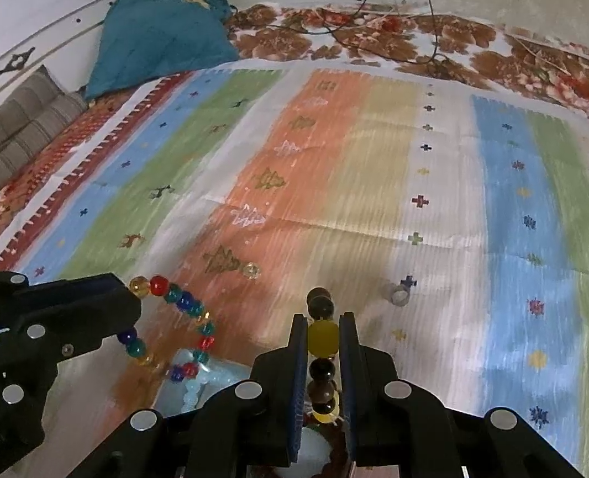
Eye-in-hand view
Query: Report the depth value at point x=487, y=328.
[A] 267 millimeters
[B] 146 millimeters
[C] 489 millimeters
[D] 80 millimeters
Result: A
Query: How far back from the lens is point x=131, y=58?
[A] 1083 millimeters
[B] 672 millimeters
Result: B
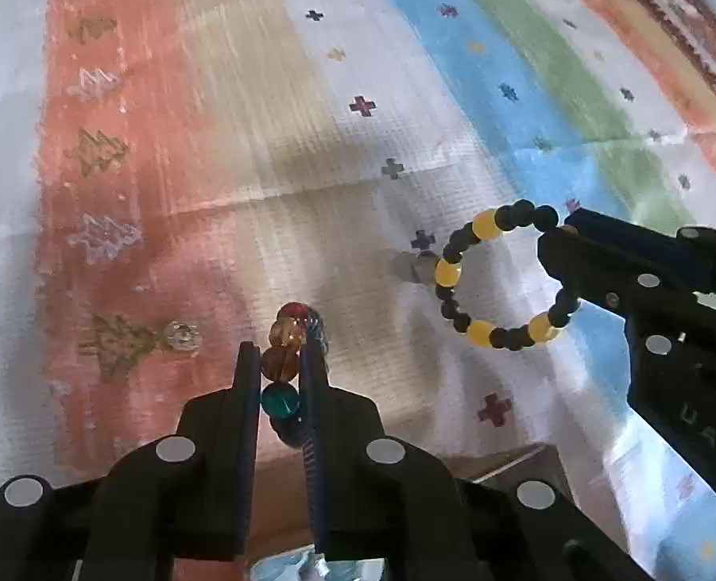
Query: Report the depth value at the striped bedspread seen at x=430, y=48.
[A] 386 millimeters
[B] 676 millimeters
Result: A
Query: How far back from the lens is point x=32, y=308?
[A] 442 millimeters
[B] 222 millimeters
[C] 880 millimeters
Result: B
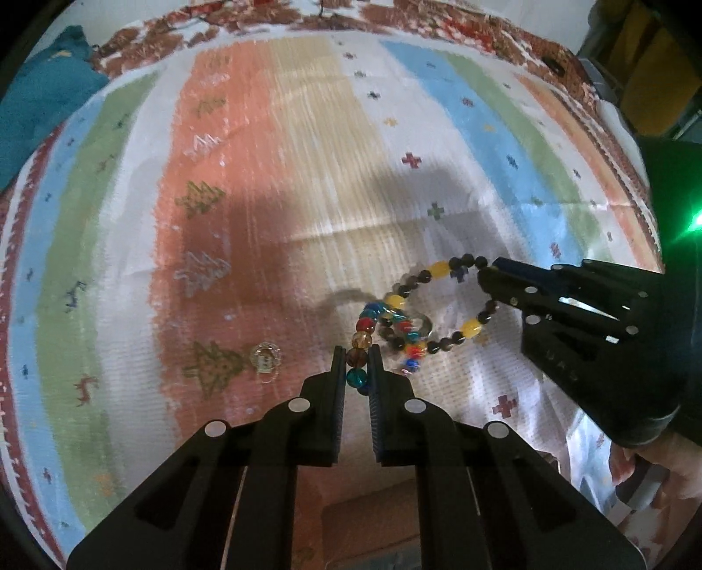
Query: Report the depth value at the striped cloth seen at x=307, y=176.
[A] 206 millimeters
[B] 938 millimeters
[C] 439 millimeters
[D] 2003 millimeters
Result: A
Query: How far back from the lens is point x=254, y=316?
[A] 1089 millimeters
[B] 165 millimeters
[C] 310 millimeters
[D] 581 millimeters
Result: B
